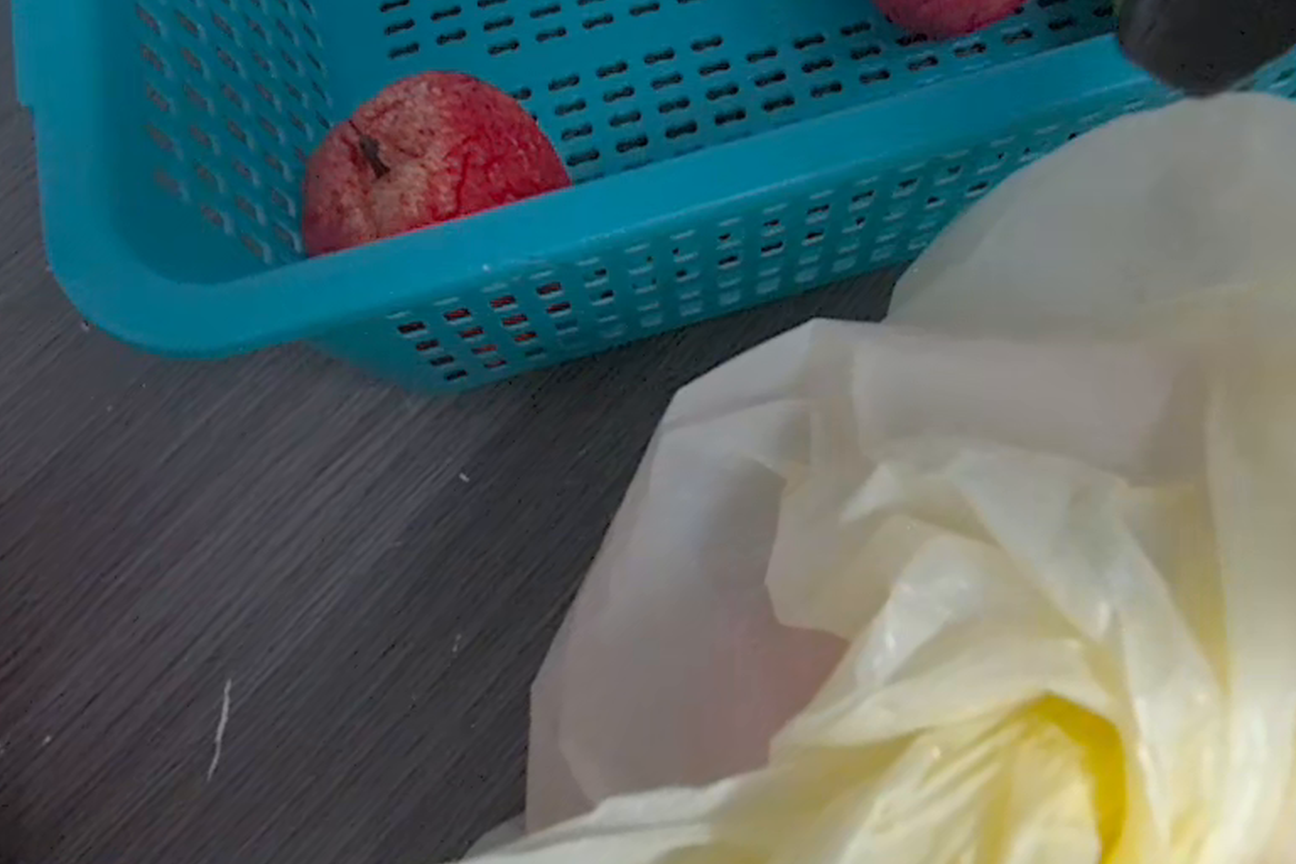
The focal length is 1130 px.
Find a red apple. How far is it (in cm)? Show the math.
Pixel: (437, 154)
Opposite edges: (306, 182), (534, 119)
Size in the image = √((534 - 306)² + (182 - 119)²) = 237 px
Physical size ≈ 5.6 cm
Distance from the camera = focal length × physical size / size in the image = 1130 × 5.6 / 237 = 26.7 cm
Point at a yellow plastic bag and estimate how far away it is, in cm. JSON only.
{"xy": [1102, 765], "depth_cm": 10.8}
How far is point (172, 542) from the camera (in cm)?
30.0
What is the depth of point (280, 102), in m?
0.303
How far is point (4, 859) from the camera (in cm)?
27.4
